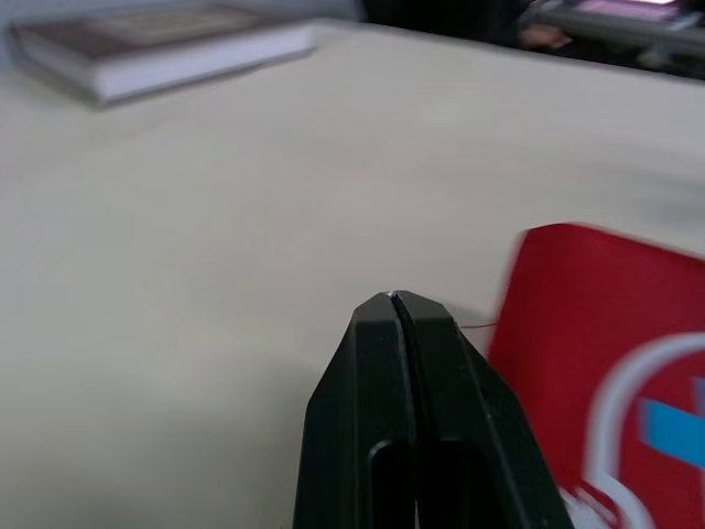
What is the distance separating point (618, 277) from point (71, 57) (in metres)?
0.465

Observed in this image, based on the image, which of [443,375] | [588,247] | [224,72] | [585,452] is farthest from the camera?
[224,72]

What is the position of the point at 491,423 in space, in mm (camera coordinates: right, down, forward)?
(19, 22, 60)

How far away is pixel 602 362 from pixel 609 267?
0.032 metres

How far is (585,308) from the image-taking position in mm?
115

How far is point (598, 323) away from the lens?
0.112m

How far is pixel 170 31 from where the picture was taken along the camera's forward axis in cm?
44.7

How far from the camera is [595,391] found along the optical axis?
9.9 cm

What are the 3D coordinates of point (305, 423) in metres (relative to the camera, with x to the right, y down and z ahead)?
(-0.008, 0.023, 0.065)

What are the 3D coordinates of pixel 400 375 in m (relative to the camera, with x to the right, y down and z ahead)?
(0.007, 0.016, 0.065)

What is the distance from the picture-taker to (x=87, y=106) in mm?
369

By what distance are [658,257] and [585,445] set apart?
6.4cm

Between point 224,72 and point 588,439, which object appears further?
point 224,72

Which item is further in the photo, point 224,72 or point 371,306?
point 224,72

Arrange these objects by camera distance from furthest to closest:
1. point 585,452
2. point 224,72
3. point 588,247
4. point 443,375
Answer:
point 224,72
point 588,247
point 585,452
point 443,375

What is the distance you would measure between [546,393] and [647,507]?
0.089 feet

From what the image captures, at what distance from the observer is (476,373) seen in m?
0.070

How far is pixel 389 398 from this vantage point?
0.201ft

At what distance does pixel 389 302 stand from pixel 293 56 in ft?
1.634

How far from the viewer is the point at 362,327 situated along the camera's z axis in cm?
7.4

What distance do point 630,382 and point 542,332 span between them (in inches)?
0.86

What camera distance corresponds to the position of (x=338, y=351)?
7.6cm

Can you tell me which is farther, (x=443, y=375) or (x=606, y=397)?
(x=606, y=397)
